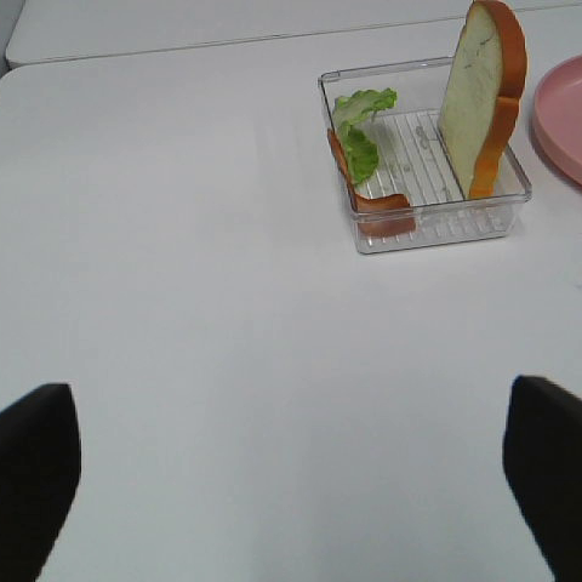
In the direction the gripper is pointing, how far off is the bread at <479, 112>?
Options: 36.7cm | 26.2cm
36.7cm
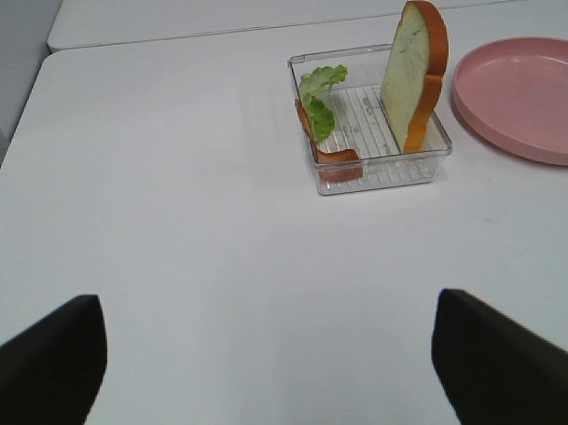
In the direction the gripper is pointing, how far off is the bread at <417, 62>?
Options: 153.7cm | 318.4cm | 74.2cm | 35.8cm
35.8cm
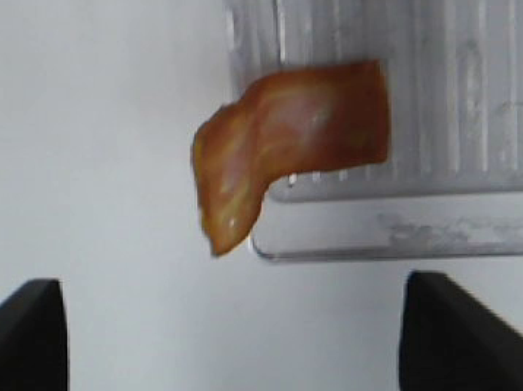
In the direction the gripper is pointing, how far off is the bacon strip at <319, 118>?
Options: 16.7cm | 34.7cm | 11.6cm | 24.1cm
16.7cm
